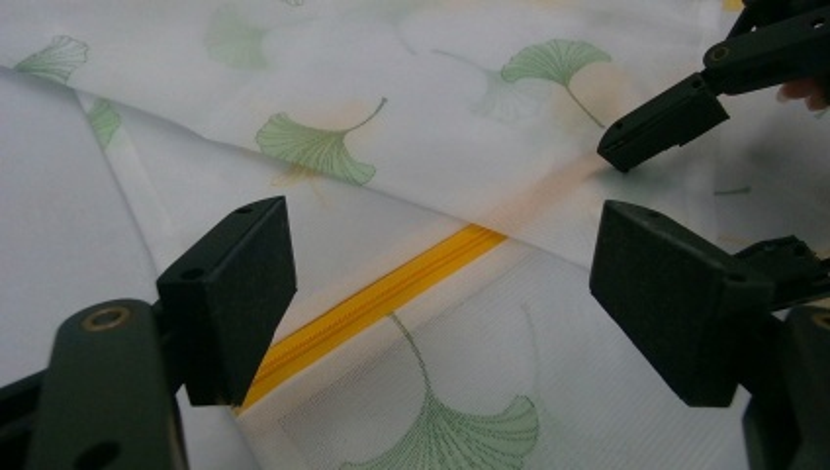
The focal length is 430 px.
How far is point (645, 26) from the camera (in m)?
0.224
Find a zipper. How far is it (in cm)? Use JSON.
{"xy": [392, 294], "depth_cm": 14.3}
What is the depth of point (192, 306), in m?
0.069
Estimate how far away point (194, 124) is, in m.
0.181
